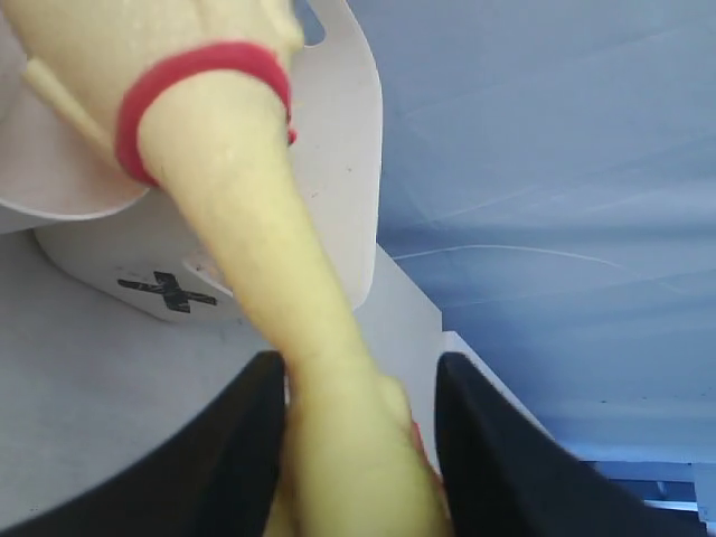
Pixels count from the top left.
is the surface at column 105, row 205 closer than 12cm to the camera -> No.
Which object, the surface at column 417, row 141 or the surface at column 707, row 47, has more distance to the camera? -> The surface at column 417, row 141.
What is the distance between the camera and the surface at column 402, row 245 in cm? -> About 93.9cm.
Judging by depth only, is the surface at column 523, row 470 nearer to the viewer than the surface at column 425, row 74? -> Yes.
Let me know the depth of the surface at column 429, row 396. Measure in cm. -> About 81.6cm.
